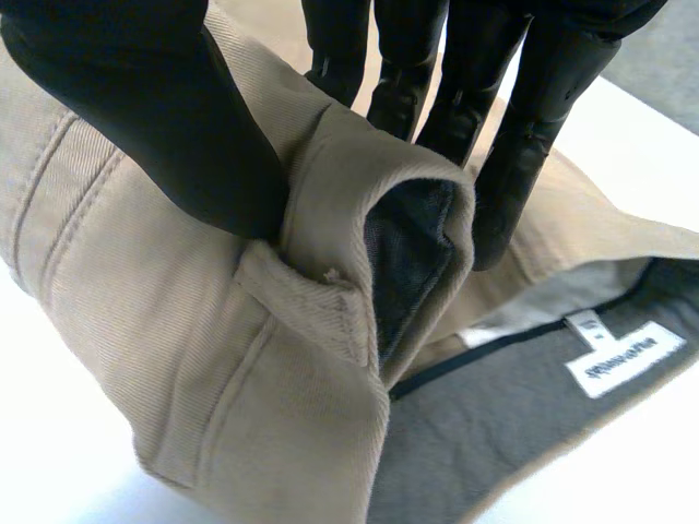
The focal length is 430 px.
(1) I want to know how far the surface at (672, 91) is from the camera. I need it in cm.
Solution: 58.8 cm
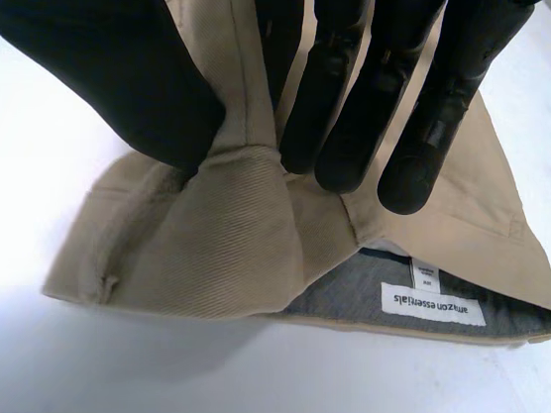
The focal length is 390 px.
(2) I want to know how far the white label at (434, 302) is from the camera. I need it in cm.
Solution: 22.5 cm
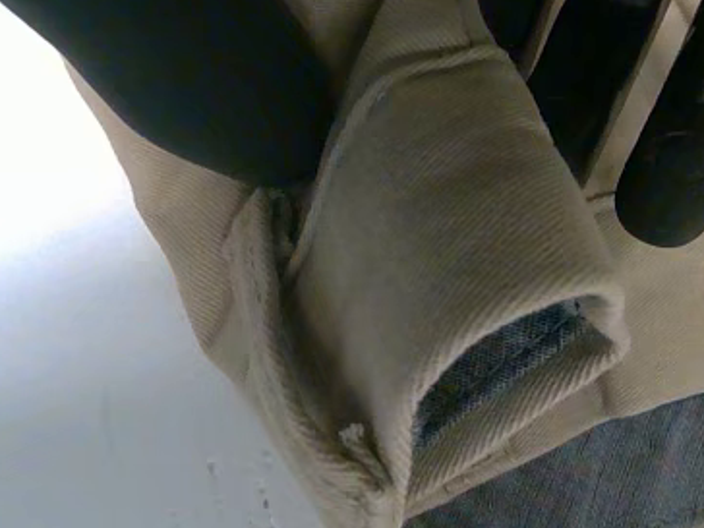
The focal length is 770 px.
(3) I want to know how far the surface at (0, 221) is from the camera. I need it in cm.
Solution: 15.3 cm
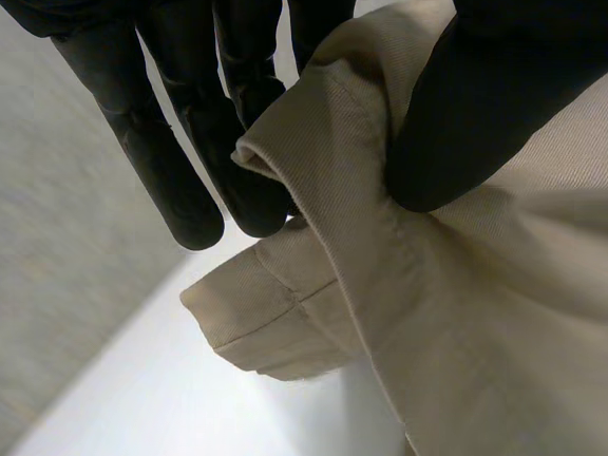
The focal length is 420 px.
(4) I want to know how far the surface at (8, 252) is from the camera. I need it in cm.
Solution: 55.5 cm
